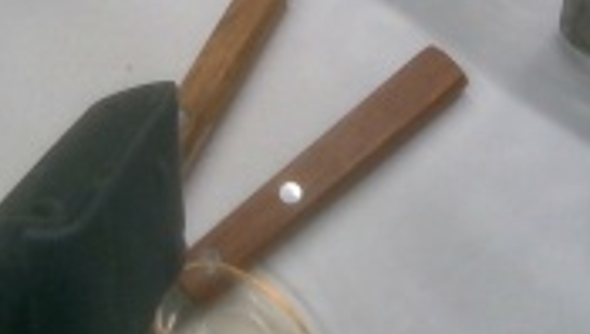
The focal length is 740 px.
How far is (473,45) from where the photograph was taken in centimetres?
22.3

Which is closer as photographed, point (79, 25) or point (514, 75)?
point (514, 75)

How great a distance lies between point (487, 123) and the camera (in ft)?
0.682

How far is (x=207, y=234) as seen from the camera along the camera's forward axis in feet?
0.638

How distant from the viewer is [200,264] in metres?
0.190

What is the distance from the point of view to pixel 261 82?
9.13 inches

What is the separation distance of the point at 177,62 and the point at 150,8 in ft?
0.098

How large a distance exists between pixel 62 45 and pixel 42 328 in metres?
0.203

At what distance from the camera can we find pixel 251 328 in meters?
0.190

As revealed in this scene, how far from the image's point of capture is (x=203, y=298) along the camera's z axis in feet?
0.618

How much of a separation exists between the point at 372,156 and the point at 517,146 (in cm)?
4.1

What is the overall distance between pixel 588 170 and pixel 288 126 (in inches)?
3.39

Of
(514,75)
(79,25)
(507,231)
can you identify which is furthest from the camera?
(79,25)

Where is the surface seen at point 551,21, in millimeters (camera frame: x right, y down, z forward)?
(80, -45, 222)

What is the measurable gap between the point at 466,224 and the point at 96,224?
138 millimetres

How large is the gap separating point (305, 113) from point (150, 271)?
139 mm

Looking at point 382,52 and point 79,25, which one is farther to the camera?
point 79,25

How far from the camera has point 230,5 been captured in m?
0.238

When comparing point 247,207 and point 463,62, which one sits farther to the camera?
point 463,62

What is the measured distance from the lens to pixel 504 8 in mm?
228

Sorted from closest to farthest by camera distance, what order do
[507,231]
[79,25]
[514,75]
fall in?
[507,231] → [514,75] → [79,25]

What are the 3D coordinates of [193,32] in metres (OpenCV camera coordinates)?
(-0.034, -0.046, 0.249)

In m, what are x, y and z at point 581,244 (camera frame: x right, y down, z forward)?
(0.072, 0.019, 0.184)
